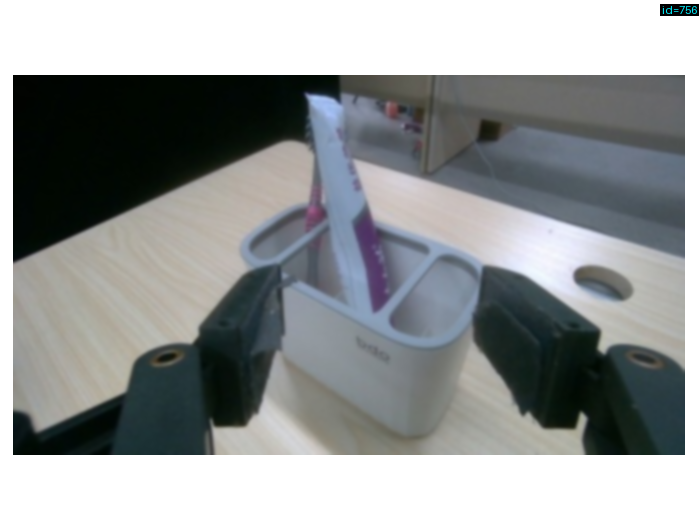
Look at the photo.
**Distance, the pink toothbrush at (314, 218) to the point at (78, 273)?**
32.5cm

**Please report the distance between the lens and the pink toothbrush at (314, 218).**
24.4cm

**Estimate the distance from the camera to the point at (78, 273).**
39.3cm

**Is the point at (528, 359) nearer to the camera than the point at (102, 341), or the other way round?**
the point at (528, 359)

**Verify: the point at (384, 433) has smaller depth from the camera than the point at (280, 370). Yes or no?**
yes

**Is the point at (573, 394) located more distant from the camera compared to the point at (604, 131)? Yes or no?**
no

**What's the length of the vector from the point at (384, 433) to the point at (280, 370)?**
9.8cm

